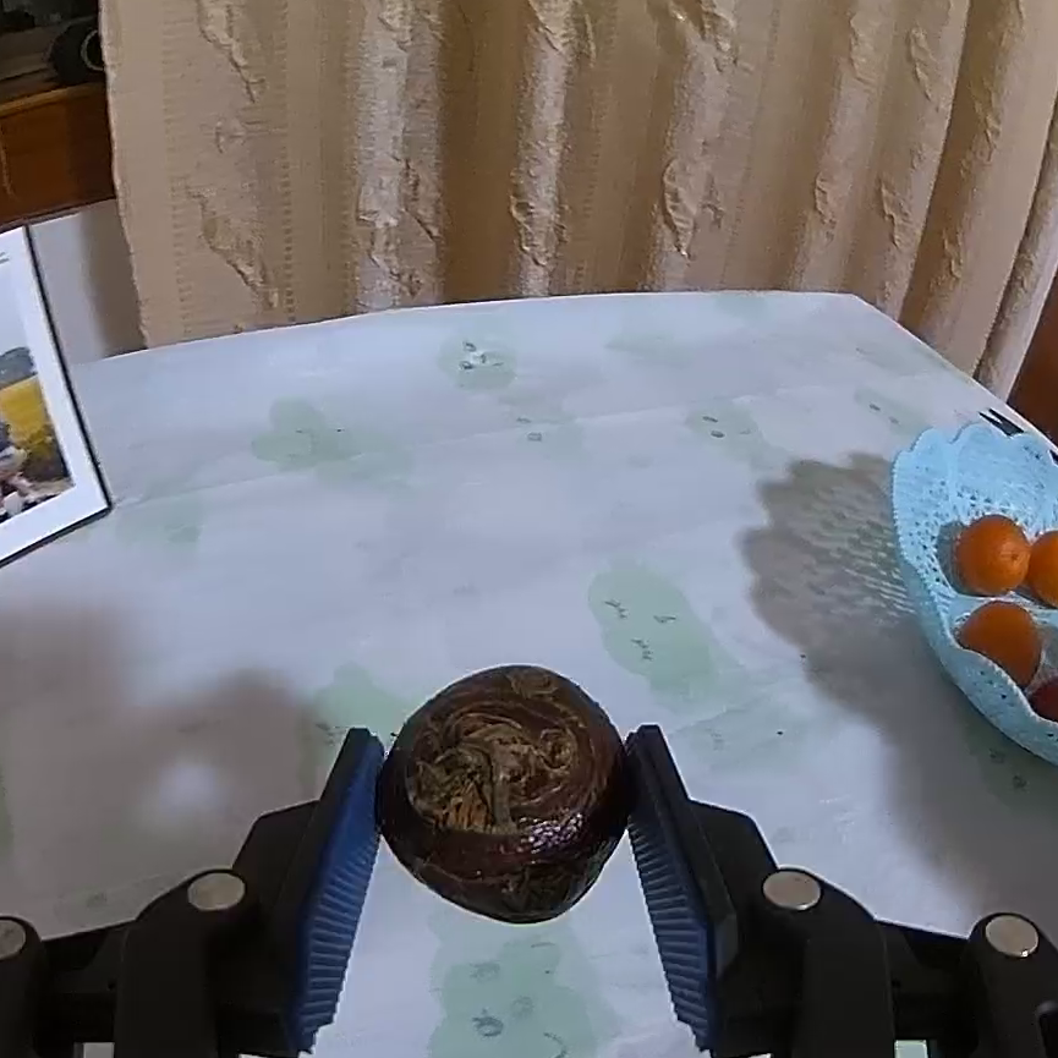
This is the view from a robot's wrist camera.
The dark brown round fruit at [500, 794] is the target; the vertical direction the light blue lattice basket at [949, 480] needs to travel in the image is down.
versus the light blue lattice basket at [949, 480], the dark brown round fruit at [500, 794] in camera depth: closer
For the light blue lattice basket at [949, 480] to get to the dark brown round fruit at [500, 794], it must be dragged across the image to the left.
